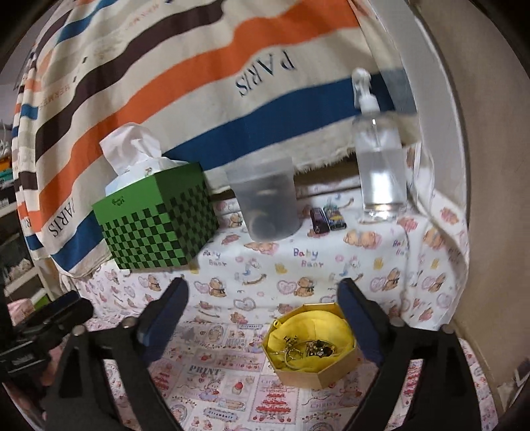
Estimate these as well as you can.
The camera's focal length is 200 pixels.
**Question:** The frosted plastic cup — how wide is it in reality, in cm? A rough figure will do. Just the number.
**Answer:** 8

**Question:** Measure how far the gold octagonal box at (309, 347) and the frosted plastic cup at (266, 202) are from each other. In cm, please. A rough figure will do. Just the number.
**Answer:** 20

